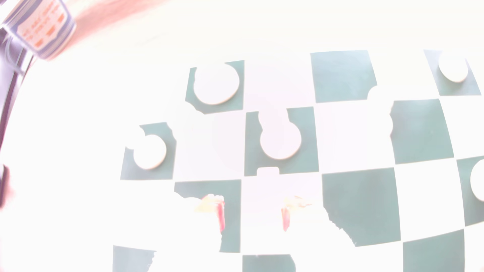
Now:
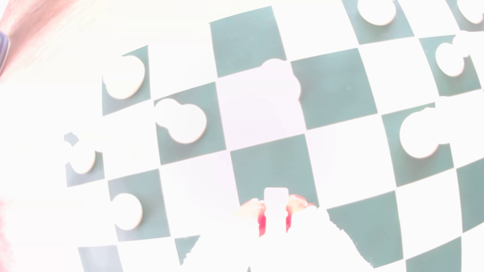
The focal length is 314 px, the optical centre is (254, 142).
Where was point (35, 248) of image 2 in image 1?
[51, 236]
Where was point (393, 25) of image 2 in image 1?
[465, 83]
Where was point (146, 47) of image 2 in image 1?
[242, 61]
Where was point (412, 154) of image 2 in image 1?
[479, 197]
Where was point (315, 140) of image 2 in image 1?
[402, 175]
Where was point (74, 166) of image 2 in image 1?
[134, 160]
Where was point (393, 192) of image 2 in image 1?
[459, 228]
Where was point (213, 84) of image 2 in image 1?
[311, 108]
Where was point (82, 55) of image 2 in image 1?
[166, 54]
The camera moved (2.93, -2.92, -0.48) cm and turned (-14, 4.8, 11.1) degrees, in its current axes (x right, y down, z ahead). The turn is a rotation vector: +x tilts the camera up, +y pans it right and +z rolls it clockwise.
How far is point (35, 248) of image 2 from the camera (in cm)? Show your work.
In image 1: (51, 236)
Lens distortion: too large to triangulate
Depth ≈ 16.3 cm
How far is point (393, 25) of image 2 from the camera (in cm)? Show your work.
In image 1: (465, 83)
Lens distortion: too large to triangulate
Depth ≈ 14.2 cm
